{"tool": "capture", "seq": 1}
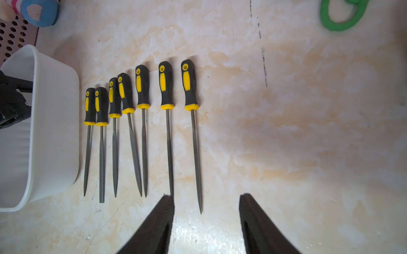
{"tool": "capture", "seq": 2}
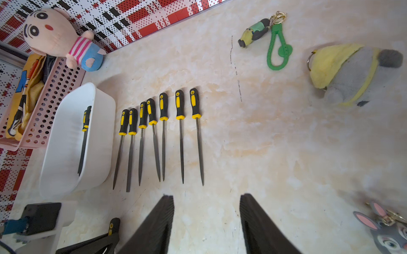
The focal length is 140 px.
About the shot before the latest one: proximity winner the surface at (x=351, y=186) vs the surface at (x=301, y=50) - The surface at (x=351, y=186).
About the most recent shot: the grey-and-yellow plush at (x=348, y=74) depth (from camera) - 160 millimeters.
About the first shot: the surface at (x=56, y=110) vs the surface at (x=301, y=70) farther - The surface at (x=56, y=110).
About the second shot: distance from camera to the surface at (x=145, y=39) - 435 millimeters.
